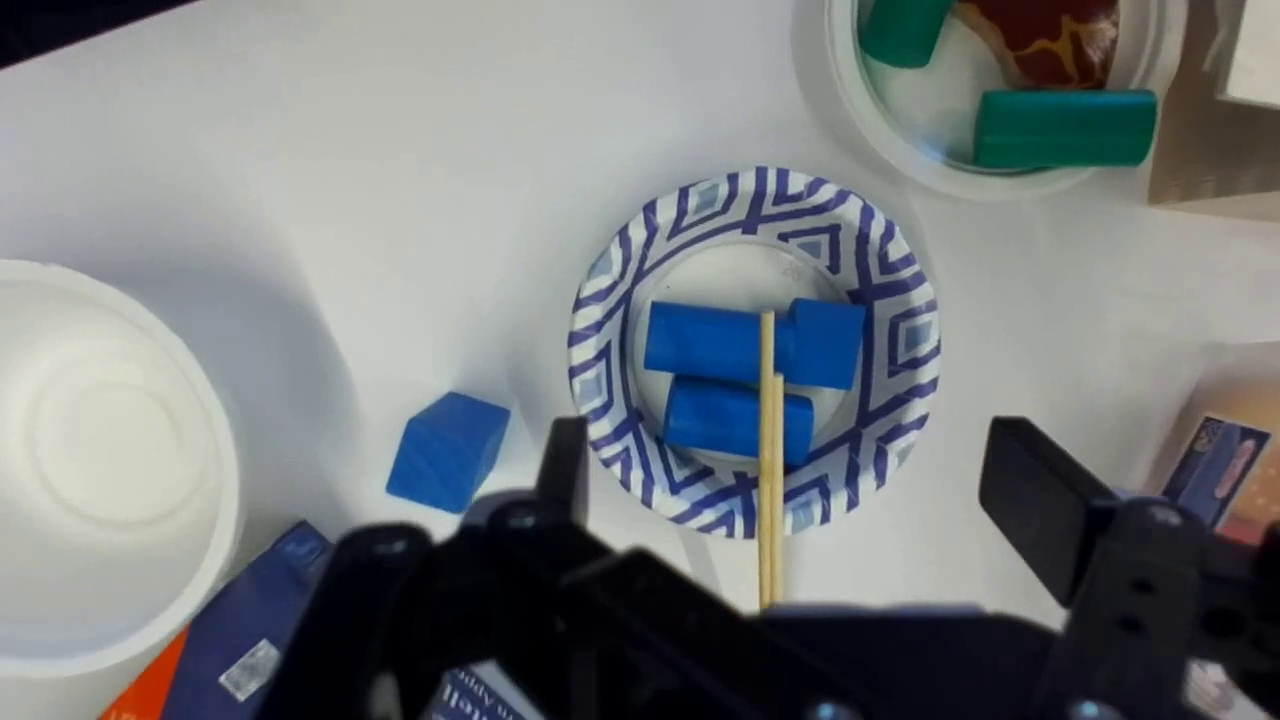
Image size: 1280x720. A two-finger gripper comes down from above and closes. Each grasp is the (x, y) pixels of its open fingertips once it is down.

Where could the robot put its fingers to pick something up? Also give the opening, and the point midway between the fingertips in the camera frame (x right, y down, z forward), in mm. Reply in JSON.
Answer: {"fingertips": [[389, 427], [520, 468]], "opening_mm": 55, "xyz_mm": [-77, 35, 295]}

